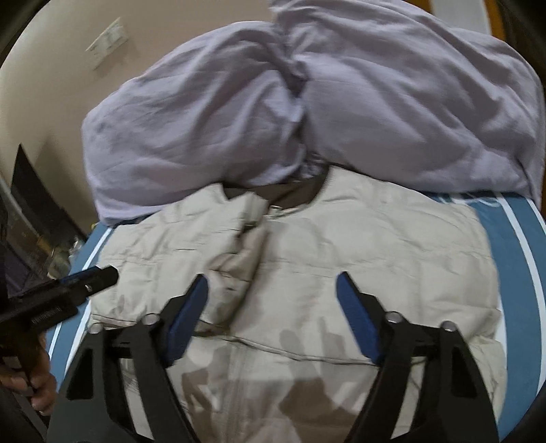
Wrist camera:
1. What's the distance from my viewpoint to pixel [411, 122]? [centimeters] Answer in JSON.
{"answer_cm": 21.4}
2. Which lies at a shorter distance from the camera: pixel [200, 369] or pixel [296, 120]? Answer in JSON.
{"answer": "pixel [200, 369]"}
3. Camera-to-pixel [164, 183] range? [centimeters] Answer in JSON.
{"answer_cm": 35.8}
4. What depth does the camera see pixel [366, 268] at? [centimeters] Answer in JSON.
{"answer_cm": 19.6}
